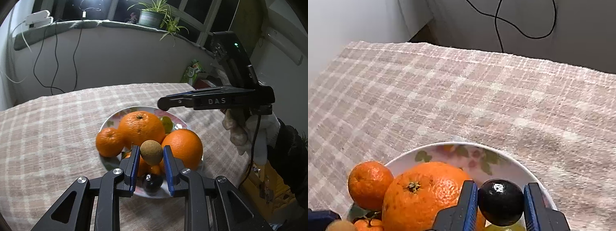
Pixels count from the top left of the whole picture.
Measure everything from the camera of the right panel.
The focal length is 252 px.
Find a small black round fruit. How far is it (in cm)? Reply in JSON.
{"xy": [501, 203], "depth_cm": 11.4}
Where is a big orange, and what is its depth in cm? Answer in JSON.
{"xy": [425, 201], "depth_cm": 14.0}
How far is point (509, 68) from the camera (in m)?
0.291
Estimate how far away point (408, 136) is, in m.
0.263
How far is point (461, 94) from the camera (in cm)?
28.2
